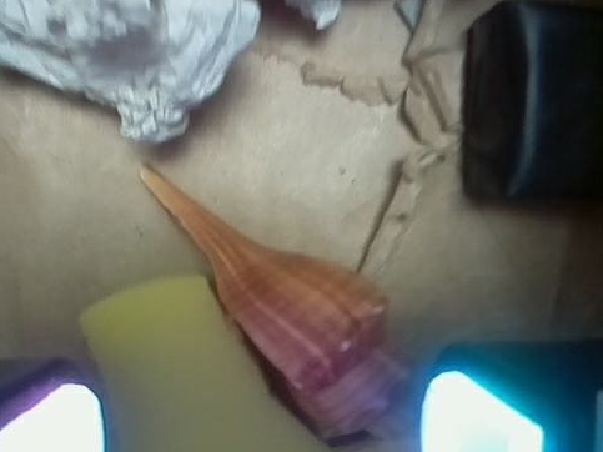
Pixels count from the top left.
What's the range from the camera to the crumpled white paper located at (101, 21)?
0.068 metres
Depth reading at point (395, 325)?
0.122 metres
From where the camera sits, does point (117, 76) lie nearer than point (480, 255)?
Yes
